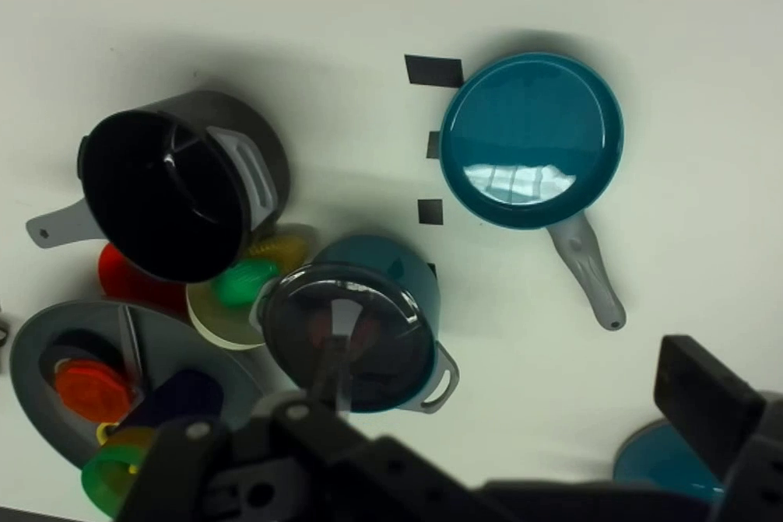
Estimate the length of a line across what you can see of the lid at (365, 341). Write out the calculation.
Actual size ~ 11.9 cm
Edge pixels: (266, 296), (430, 371)
Size in the image = sqrt((430 - 266)**2 + (371 - 296)**2) = 180 px
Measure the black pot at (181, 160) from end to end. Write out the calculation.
Actual size ~ 13.2 cm
Edge pixels: (78, 156), (282, 209)
Size in the image = sqrt((282 - 78)**2 + (209 - 156)**2) = 211 px
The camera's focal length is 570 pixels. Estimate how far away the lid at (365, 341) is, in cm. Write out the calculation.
Distance = focal length * actual size / size in the image = 570 * 11.9 / 180 = 37.7 cm
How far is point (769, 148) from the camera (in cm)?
36.9
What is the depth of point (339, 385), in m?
0.131
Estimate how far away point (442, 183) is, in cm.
41.0
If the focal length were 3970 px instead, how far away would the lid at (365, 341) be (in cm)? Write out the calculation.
Distance = focal length * actual size / size in the image = 3970 * 11.9 / 180 = 262.5 cm
